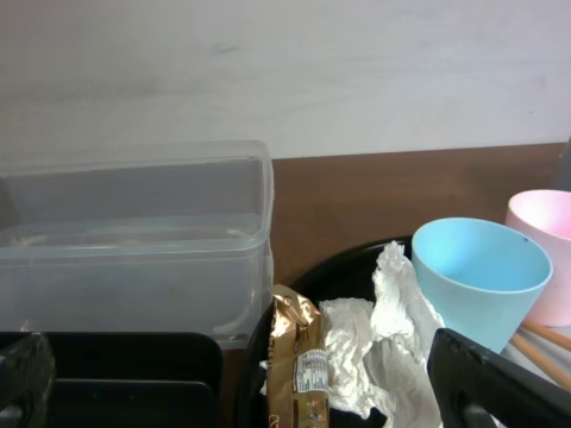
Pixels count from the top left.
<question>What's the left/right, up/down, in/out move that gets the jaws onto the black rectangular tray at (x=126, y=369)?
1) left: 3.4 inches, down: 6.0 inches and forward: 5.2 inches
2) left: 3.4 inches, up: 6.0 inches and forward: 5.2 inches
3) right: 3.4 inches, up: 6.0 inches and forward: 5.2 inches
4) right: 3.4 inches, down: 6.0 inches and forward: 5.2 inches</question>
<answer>1)</answer>
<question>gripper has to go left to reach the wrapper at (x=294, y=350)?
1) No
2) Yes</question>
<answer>1)</answer>
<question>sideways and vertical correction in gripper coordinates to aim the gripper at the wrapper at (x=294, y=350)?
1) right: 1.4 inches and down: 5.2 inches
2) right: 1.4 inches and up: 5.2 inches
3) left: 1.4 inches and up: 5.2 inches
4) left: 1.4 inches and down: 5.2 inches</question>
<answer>1)</answer>
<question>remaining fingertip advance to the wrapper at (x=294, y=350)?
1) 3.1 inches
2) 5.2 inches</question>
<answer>2)</answer>
